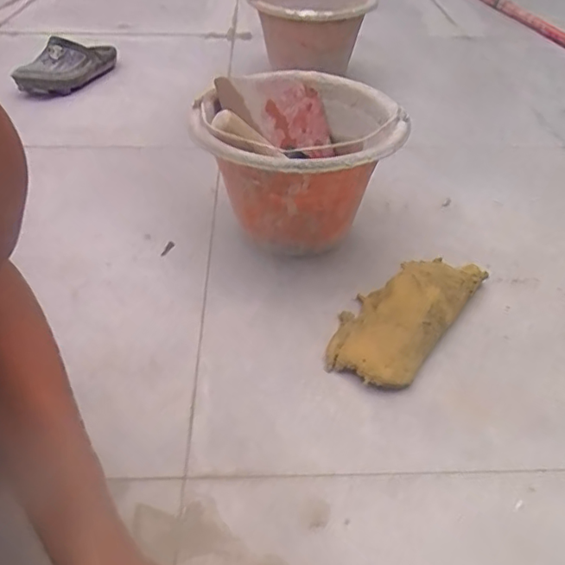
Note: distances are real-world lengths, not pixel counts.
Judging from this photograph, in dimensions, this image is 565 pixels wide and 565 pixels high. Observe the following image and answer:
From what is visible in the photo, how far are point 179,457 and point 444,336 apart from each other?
0.294 metres

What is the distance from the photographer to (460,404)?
0.516m

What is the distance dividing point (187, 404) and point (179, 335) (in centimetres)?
8.9

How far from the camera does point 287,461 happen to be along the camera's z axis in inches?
18.42

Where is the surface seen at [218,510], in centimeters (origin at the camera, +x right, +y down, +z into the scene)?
(-5.2, 18.4, 43.4)

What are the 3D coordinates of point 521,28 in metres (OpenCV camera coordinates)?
(0.602, -0.638, 1.354)

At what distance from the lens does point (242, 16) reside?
1.366m

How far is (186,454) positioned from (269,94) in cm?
45.0

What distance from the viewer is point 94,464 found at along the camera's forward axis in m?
0.335

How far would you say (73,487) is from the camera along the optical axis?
316 mm

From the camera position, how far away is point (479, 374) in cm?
54.7

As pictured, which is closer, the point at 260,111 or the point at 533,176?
the point at 260,111

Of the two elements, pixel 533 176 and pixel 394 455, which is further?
pixel 533 176

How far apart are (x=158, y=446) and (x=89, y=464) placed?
0.149 meters

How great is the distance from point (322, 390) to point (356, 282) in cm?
16.5

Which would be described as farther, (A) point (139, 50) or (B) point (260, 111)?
(A) point (139, 50)

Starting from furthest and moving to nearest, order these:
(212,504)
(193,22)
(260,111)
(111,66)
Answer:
1. (193,22)
2. (111,66)
3. (260,111)
4. (212,504)

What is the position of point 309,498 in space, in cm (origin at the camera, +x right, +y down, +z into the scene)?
(2.2, 17.8, 44.4)

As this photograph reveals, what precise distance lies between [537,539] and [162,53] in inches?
46.66

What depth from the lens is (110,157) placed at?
0.857 meters

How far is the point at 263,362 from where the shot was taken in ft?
1.796

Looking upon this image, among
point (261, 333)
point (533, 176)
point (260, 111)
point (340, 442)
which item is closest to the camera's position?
point (340, 442)

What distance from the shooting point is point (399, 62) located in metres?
1.128
